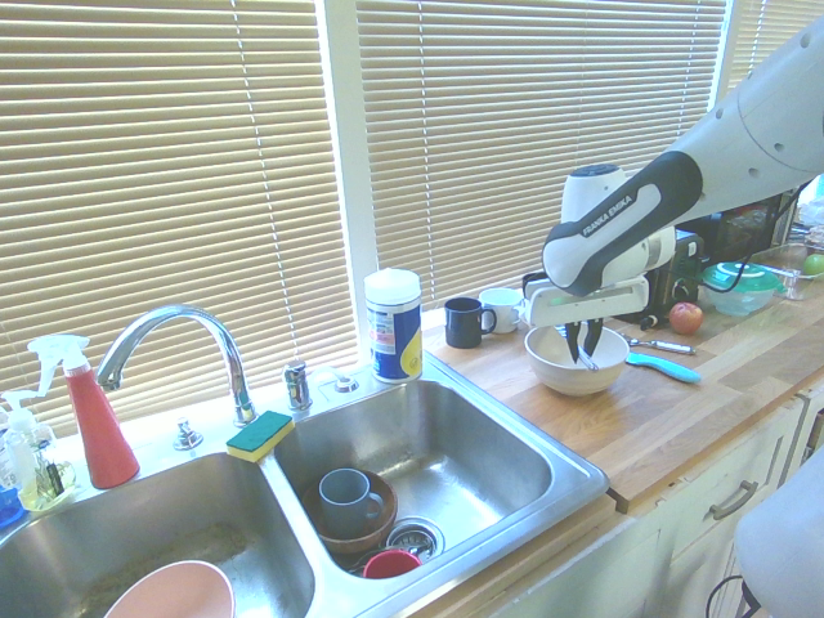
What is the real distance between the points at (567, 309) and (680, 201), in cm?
35.4
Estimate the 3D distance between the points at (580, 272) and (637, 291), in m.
0.25
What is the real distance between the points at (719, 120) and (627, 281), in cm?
36.0
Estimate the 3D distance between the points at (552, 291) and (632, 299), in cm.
13.7
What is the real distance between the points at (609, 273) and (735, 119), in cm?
22.9
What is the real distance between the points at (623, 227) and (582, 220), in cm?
6.1
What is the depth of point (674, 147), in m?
0.50
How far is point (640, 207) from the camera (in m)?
0.53
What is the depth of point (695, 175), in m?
0.48
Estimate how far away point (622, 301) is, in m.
0.83
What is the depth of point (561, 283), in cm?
65.8
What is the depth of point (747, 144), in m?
0.44
